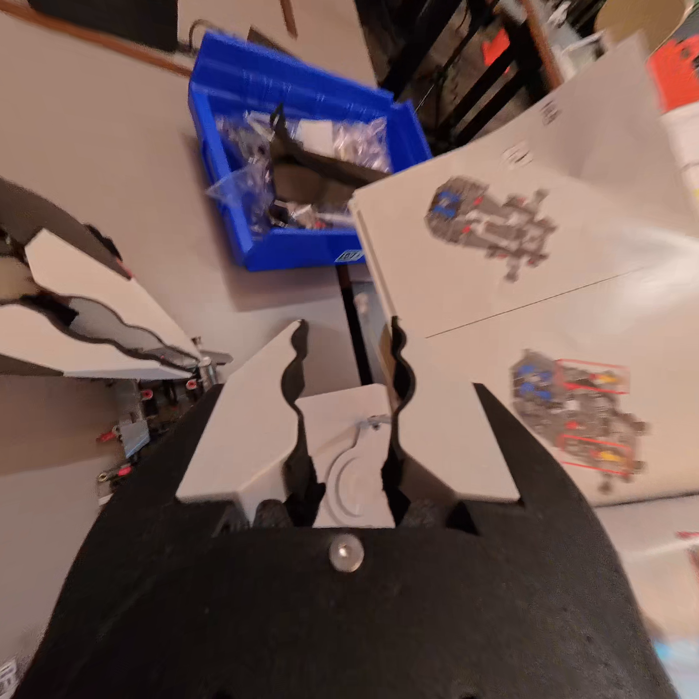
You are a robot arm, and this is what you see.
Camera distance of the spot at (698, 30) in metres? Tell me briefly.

The spot at (698, 30) is at a depth of 4.584m.

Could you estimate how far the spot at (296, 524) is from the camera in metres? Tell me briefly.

The spot at (296, 524) lies at roughly 0.305m from the camera.

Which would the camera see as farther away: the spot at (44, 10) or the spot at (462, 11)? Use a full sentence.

Of the spot at (44, 10) and the spot at (462, 11), the more remote from the camera is the spot at (462, 11).

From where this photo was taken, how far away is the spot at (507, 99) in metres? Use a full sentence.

Seen from the camera, the spot at (507, 99) lies at a depth of 1.768m.

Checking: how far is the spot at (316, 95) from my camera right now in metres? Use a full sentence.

Looking through the camera, the spot at (316, 95) is about 0.372m away.

